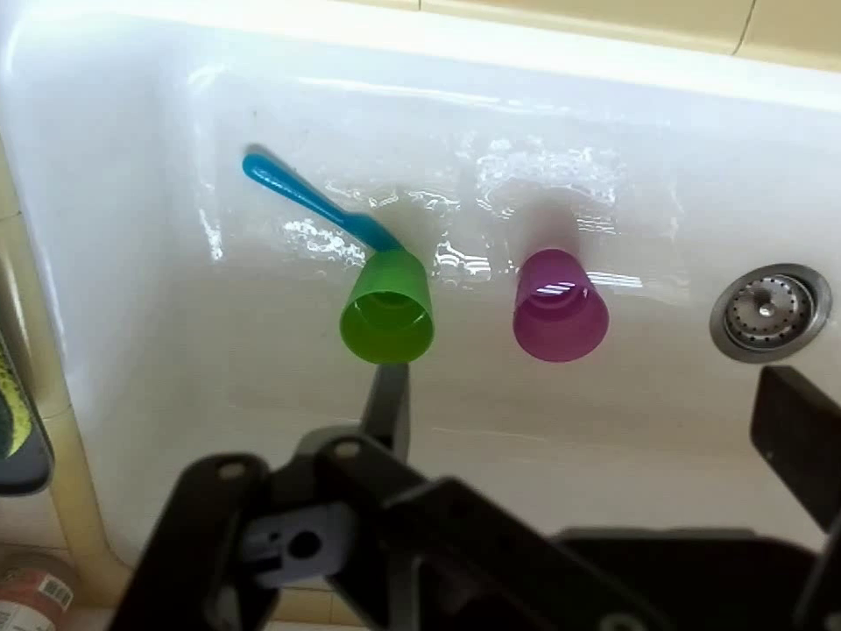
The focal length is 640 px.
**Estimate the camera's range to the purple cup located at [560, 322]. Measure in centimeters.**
51.7 cm

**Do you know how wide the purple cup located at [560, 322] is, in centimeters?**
7.3 cm

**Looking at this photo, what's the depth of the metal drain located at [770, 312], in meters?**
0.603 m

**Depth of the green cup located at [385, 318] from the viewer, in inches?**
22.6 in

